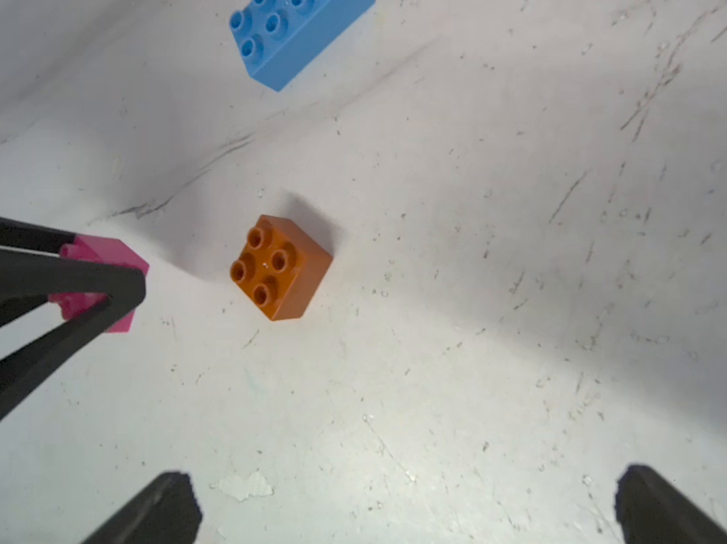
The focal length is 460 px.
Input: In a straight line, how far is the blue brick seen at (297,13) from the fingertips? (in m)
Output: Approx. 0.182 m
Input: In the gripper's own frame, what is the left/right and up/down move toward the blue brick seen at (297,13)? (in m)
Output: Left: 0.047 m / up: 0.080 m
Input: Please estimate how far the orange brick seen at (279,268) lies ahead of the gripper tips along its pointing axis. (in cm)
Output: Approx. 10.2 cm
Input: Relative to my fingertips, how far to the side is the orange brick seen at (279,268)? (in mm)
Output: Left: 52 mm
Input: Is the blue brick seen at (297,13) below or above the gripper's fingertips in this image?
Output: Above
